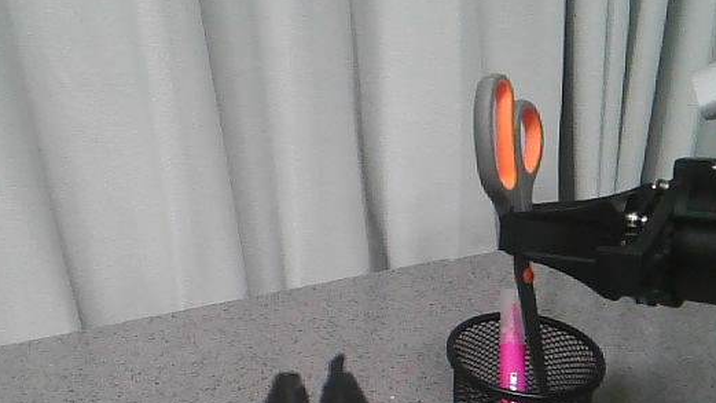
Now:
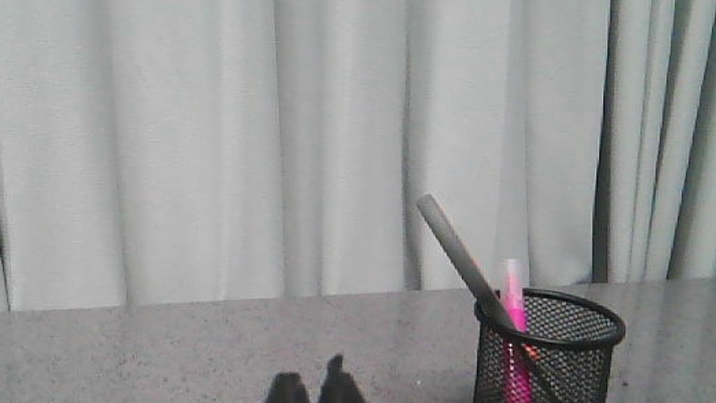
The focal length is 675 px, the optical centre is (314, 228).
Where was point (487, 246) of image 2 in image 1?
[452, 218]
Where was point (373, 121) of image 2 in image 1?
[322, 106]
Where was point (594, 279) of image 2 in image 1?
hidden
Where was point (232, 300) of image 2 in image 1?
[193, 308]
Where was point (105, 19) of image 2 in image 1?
[8, 27]
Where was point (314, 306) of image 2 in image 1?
[279, 305]
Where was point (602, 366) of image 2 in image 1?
out of view
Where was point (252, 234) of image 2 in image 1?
[205, 240]
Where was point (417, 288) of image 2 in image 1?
[383, 267]
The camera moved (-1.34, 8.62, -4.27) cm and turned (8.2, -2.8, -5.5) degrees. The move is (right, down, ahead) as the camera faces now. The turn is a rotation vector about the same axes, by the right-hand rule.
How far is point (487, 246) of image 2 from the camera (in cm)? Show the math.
Same point in image 1: (452, 218)
Lens distortion: small
Corrected for the turn = (452, 218) rotated by (-8.2, 2.8, 5.5) degrees = (484, 331)
Parallax in y = 331 - 246 = 85 px
Pixels from centre = 331 - 228 = 103 px
Depth = (focal length * move down - pixels from centre * move ahead) / parallax = (675 * 8.62 - 103 * (-4.27)) / 85 = (5818.5 - (-439.81)) / 85 = 6258.31 / 85 = 73.6 cm
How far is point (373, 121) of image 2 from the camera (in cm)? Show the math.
Same point in image 1: (322, 106)
Lens distortion: small
Corrected for the turn = (322, 106) rotated by (-8.2, 2.8, 5.5) degrees = (362, 206)
Parallax in y = 206 - 121 = 85 px
Pixels from centre = 206 - 228 = -22 px
Depth = (focal length * move down - pixels from centre * move ahead) / parallax = (675 * 8.62 - (-22) * (-4.27)) / 85 = (5818.5 - 93.94) / 85 = 5724.56 / 85 = 67.3 cm
